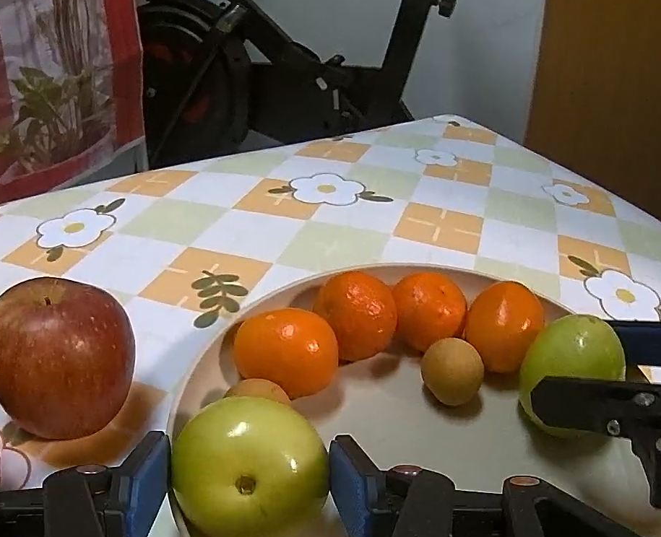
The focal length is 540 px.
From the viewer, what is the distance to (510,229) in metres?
0.362

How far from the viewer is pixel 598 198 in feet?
1.390

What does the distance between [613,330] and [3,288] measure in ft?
1.035

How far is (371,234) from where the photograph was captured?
1.117 ft

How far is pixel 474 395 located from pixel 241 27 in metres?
1.148

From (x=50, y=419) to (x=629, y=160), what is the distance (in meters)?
0.817

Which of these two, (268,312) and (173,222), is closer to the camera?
(268,312)

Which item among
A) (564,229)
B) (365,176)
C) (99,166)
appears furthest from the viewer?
(99,166)

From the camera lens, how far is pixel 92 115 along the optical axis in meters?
1.074

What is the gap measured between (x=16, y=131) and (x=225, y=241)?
80.6 cm

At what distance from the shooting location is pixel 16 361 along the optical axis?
0.161 metres

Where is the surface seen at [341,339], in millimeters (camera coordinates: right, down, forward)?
(5, 29, 220)

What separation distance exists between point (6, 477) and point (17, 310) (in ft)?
0.223

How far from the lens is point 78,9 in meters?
0.938

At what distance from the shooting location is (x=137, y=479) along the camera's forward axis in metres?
0.104

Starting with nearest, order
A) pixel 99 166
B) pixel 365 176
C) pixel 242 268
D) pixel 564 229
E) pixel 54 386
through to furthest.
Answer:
1. pixel 54 386
2. pixel 242 268
3. pixel 564 229
4. pixel 365 176
5. pixel 99 166

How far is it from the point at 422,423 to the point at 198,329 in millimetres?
116

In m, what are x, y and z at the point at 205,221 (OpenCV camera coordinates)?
(-0.081, -0.032, 0.348)

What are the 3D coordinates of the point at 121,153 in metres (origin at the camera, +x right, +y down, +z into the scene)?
(-0.486, -0.282, 1.198)

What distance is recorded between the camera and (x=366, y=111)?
1.154 meters

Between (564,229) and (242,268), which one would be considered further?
(564,229)

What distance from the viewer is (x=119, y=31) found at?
107.1 cm
